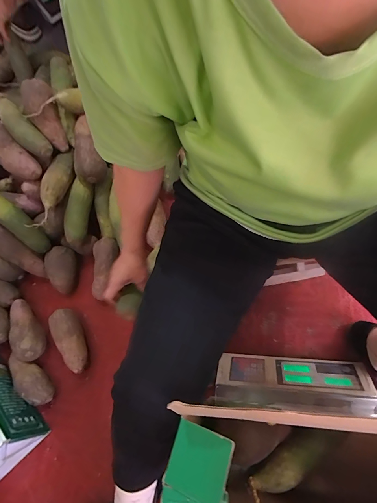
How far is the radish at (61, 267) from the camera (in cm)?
72.8
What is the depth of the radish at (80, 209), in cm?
69.6
